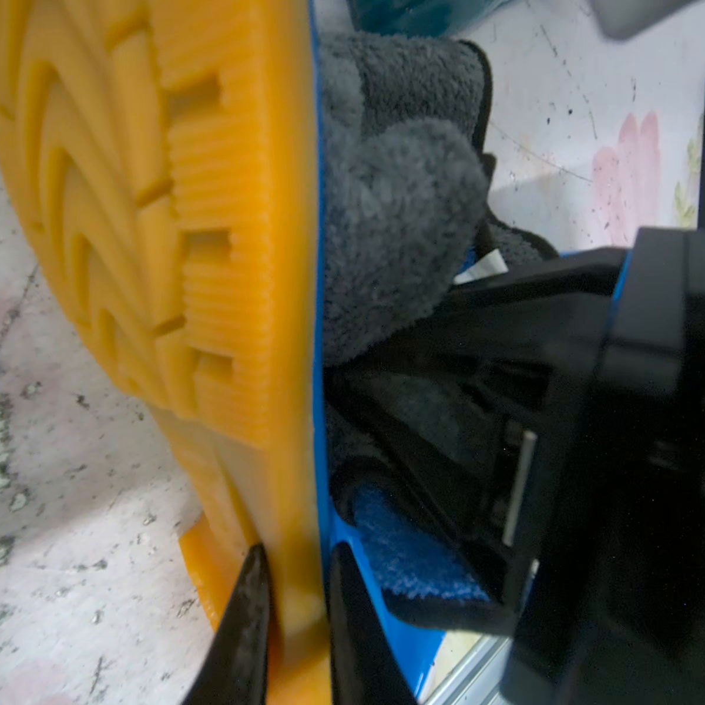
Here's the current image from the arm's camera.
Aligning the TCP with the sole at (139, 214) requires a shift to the left.
